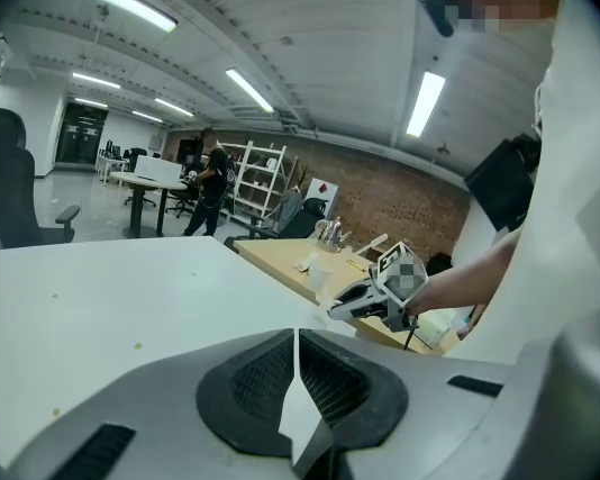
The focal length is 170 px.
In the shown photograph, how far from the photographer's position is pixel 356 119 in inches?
110.88

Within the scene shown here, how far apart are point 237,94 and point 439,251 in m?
5.368

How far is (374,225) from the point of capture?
3.322m

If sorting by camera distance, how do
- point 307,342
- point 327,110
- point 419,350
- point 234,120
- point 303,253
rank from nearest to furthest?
point 307,342 → point 419,350 → point 303,253 → point 327,110 → point 234,120

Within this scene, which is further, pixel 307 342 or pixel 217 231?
pixel 217 231

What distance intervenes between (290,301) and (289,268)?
0.715 ft

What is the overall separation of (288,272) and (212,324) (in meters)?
0.347

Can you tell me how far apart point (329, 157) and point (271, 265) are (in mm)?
3647

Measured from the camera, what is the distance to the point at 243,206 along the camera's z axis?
3.950m

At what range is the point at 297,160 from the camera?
3.811 metres

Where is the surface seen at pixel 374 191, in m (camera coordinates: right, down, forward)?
(1.539, -1.004, 3.315)

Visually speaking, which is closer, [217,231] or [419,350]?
[419,350]

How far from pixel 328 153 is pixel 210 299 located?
3.975 metres

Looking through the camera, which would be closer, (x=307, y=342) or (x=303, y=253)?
(x=307, y=342)

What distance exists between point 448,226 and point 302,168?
10.938ft

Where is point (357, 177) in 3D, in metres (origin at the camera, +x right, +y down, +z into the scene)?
(1.222, -1.334, 3.412)

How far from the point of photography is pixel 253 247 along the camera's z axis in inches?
27.14

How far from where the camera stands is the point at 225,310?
0.293 meters

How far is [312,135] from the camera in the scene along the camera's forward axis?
3.470 metres

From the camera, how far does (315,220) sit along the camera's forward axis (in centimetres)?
146.0

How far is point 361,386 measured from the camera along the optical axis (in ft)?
0.185

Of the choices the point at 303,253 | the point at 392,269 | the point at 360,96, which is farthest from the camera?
the point at 360,96

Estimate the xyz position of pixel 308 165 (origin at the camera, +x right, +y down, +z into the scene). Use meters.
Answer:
(0.200, -1.704, 3.745)
